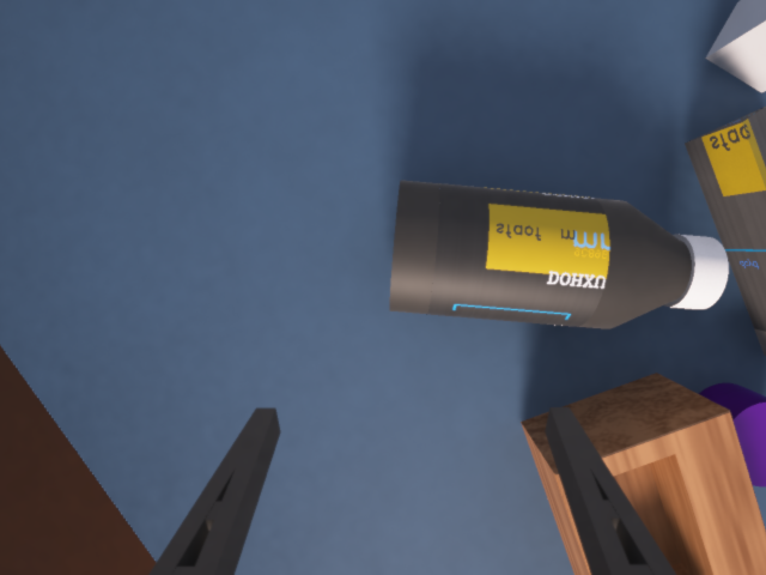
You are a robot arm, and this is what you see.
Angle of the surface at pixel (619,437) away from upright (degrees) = 0 degrees
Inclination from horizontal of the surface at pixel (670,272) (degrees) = 28 degrees
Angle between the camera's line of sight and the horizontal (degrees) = 84 degrees
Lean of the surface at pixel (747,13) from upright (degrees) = 0 degrees
